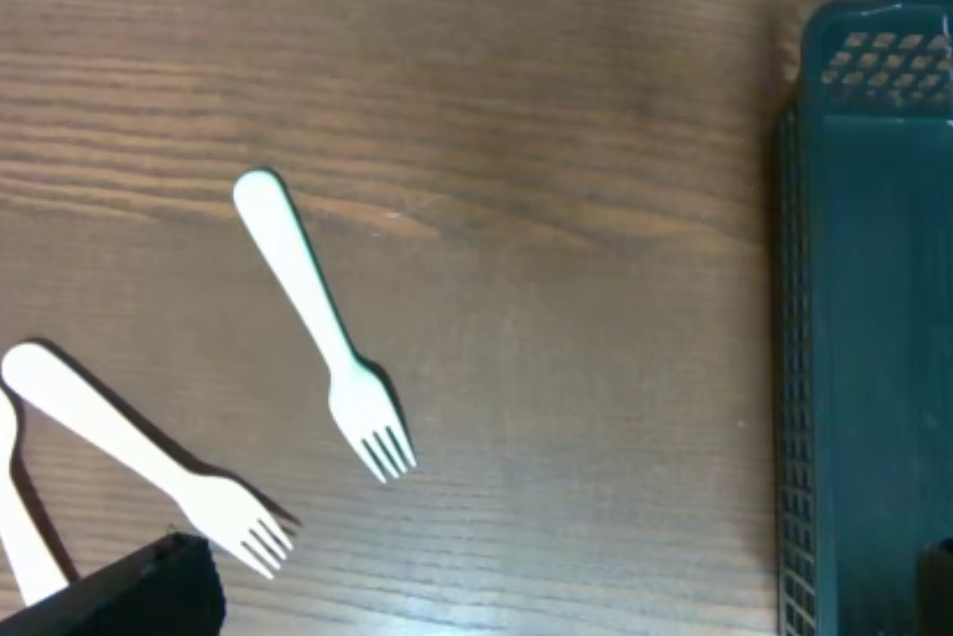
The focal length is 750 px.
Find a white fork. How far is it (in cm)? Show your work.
Position in the image: (359, 401)
Opposite edges: (245, 173), (397, 477)
Size in the image = sqrt((397 - 245)^2 + (477 - 173)^2) = 340 px
Real size: about 16.3 cm
Distance from the camera = focal length * real size / size in the image = 750 * 16.3 / 340 = 36.0 cm
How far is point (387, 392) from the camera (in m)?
0.353
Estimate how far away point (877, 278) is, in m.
0.368
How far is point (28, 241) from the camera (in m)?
0.354
